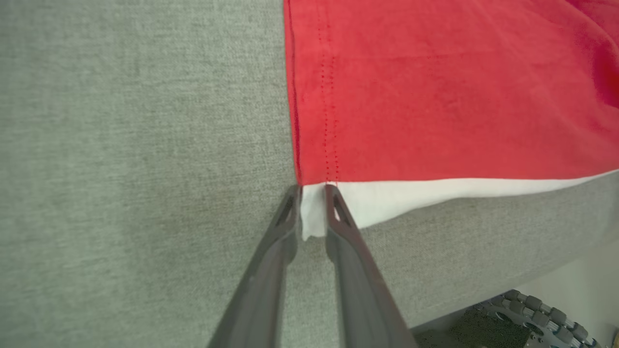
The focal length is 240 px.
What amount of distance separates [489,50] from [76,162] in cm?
19.6

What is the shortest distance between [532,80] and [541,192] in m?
0.067

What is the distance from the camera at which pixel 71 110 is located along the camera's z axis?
3.17 inches

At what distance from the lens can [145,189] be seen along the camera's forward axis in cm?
8.5

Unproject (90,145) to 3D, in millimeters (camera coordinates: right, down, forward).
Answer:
(-76, -8, 81)

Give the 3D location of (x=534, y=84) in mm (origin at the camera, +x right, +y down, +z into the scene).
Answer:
(130, -47, 129)

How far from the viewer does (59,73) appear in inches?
3.17

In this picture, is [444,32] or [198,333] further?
[444,32]

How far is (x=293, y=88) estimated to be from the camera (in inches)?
3.92

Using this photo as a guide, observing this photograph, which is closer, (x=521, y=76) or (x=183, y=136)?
(x=183, y=136)

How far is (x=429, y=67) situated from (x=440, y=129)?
31mm

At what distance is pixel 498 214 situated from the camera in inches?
5.03

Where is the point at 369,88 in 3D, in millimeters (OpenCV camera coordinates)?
(29, -36, 109)

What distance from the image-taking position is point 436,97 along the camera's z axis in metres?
0.117

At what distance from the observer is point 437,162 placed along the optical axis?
0.115m

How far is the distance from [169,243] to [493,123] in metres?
0.162

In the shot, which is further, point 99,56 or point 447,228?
point 447,228

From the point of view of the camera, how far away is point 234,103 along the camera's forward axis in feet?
0.305

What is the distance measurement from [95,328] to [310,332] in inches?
3.18

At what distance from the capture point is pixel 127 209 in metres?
0.083

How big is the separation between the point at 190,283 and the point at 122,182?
45mm
